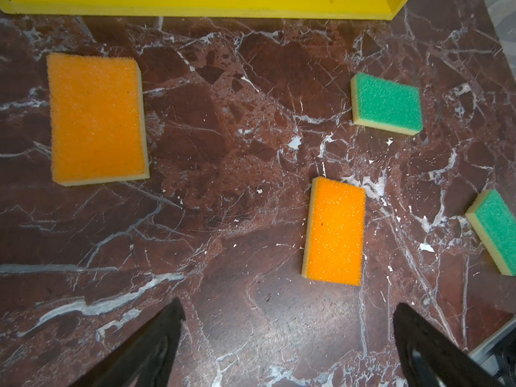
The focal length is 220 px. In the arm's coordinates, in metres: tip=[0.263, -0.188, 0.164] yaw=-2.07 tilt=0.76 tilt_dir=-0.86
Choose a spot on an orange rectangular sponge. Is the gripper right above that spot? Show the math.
Orange rectangular sponge: at (99, 152)
Spot straight below the gripper: (242, 275)
Offset right in the picture ≈ -0.138 m
Offset up in the picture ≈ 0.108 m
Picture right, in the arm's axes = (cos(yaw), sin(yaw)) = (cos(-2.07), sin(-2.07)) = (-0.479, -0.878)
Picture up, in the arm's axes = (-sin(yaw), cos(yaw)) = (0.878, -0.479)
Move = offset right × picture right + offset up × picture up = -0.138 × (-0.479, -0.878) + 0.108 × (0.878, -0.479) = (0.161, 0.069) m
Goal = tip + move = (0.263, -0.188) + (0.161, 0.069) = (0.424, -0.119) m
Distance to move = √(0.161² + 0.069²) = 0.175 m
Lined up (within 0.02 m)? 0.175 ≥ 0.02, so no
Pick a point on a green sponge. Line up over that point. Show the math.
Green sponge: at (506, 242)
Spot straight below the gripper: (242, 275)
Offset right in the picture ≈ 0.416 m
Offset up in the picture ≈ 0.033 m
Picture right, in the arm's axes = (cos(yaw), sin(yaw)) = (cos(-2.07), sin(-2.07)) = (-0.479, -0.878)
Picture up, in the arm's axes = (-sin(yaw), cos(yaw)) = (0.878, -0.479)
Move = offset right × picture right + offset up × picture up = 0.416 × (-0.479, -0.878) + 0.033 × (0.878, -0.479) = (-0.170, -0.381) m
Goal = tip + move = (0.263, -0.188) + (-0.170, -0.381) = (0.093, -0.569) m
Distance to move = √((-0.170)² + (-0.381)²) = 0.417 m
Lined up already (within 0.02 m)? 0.417 ≥ 0.02, so no
